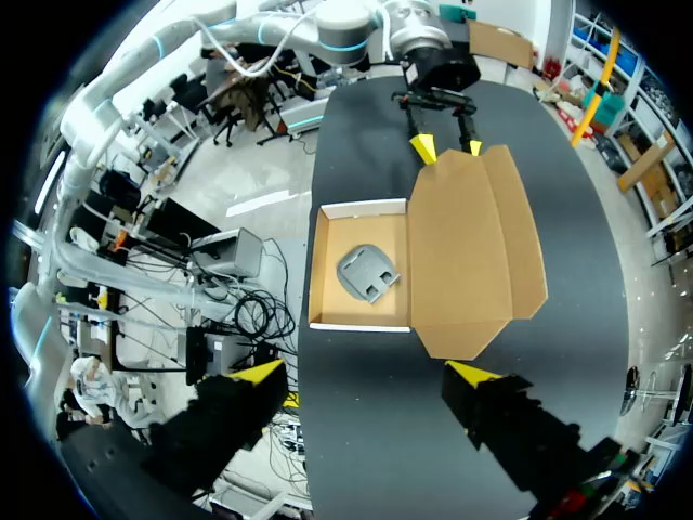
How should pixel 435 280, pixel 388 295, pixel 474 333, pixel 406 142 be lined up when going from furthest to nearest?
pixel 406 142
pixel 388 295
pixel 435 280
pixel 474 333

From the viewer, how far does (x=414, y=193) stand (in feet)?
1.063

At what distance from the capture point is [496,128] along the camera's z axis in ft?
1.301

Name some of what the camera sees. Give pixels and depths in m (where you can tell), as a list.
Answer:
- lid (465, 254): 0.234 m
- tray (357, 323)
- stand (368, 272): 0.342 m

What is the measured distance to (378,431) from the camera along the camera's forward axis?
29.7 centimetres

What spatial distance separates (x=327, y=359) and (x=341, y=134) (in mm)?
486

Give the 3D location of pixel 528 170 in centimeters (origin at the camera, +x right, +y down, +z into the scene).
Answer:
(36.3, -23.3, 35.5)

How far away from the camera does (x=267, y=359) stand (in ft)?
3.377

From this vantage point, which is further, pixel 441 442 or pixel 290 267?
pixel 290 267

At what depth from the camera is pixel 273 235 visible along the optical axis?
1.366 meters

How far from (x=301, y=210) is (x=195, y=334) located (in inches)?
37.89

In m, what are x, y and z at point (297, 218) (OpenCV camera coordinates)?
(-0.411, -0.374, 1.362)

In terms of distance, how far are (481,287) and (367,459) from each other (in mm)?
320

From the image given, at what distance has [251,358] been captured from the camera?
41.04 inches

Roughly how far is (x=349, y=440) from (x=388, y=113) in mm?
702

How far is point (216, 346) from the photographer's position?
0.874 metres

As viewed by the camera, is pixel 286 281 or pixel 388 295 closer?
pixel 388 295

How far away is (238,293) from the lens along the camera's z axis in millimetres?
1113
